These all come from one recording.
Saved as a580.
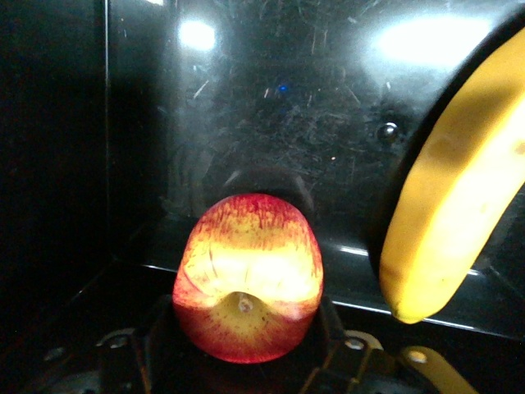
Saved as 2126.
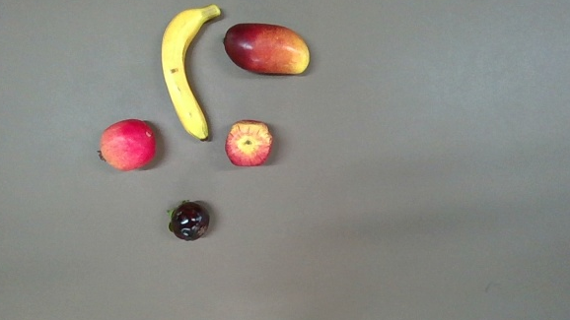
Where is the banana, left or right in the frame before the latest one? right
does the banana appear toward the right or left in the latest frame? left
